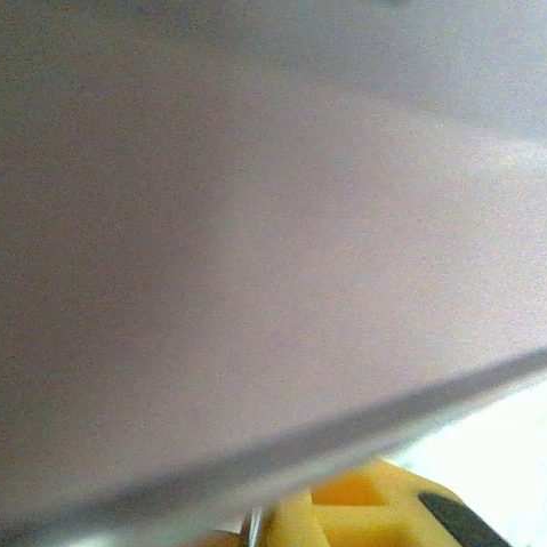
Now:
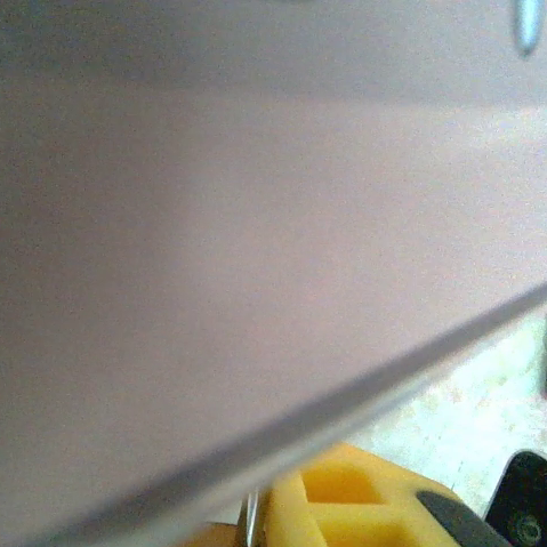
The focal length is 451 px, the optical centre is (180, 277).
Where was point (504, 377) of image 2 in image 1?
[539, 417]
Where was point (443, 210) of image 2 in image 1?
[491, 242]
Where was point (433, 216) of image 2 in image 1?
[481, 247]
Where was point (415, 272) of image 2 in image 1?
[460, 303]
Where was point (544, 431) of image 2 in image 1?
out of view
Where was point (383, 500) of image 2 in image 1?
on the gripper
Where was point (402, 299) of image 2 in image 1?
[446, 330]
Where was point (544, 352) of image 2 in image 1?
out of view
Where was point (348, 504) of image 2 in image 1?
on the gripper
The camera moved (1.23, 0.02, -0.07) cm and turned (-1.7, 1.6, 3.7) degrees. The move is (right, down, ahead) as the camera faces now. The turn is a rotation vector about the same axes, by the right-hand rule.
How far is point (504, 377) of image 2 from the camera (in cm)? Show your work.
Same point in image 1: (539, 417)
Lens distortion: small
With the camera's turn undone = (539, 417) rotated by (1.7, -1.6, -3.7) degrees = (524, 377)
Disparity in x = 524 − 504 = 20 px
Pixels from centre = 524 − 180 = 344 px
Depth = (focal length × move right − pixels from centre × move ahead) ÷ disparity = (451 × 1.23 − 344 × (-0.07)) ÷ 20 = (554.73 − (-24.08)) ÷ 20 = 578.81 ÷ 20 = 28.9 cm
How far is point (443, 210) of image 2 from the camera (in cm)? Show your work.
Same point in image 1: (491, 242)
Lens distortion: small
With the camera's turn undone = (491, 242) rotated by (1.7, -1.6, -3.7) degrees = (471, 210)
Disparity in x = 471 − 443 = 28 px
Pixels from centre = 471 − 180 = 291 px
Depth = (focal length × move right − pixels from centre × move ahead) ÷ disparity = (451 × 1.23 − 291 × (-0.07)) ÷ 28 = (554.73 − (-20.37)) ÷ 28 = 575.1 ÷ 28 = 20.5 cm
